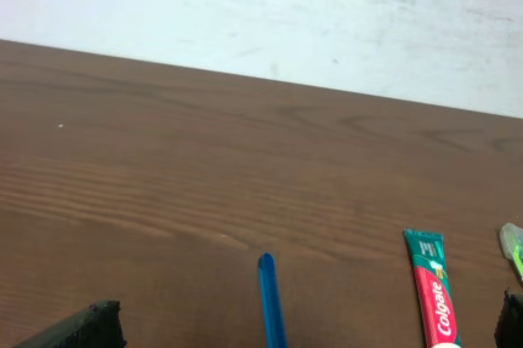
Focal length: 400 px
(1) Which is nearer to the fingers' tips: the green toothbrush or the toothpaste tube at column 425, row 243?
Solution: the toothpaste tube
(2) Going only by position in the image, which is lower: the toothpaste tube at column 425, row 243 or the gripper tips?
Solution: the gripper tips
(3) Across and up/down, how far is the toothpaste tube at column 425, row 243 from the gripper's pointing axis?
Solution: right: 4.1 inches; down: 4.9 inches
